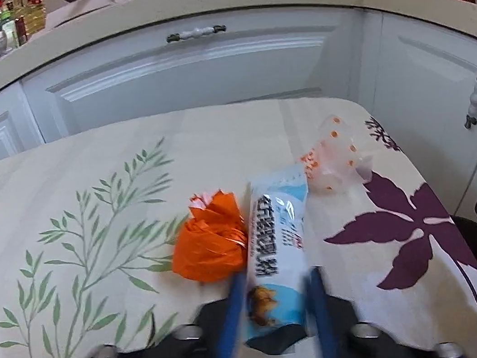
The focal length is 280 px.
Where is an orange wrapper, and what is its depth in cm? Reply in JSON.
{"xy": [209, 250], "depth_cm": 13.3}
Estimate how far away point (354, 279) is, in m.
0.152
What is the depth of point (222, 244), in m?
0.135
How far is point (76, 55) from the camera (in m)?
0.372
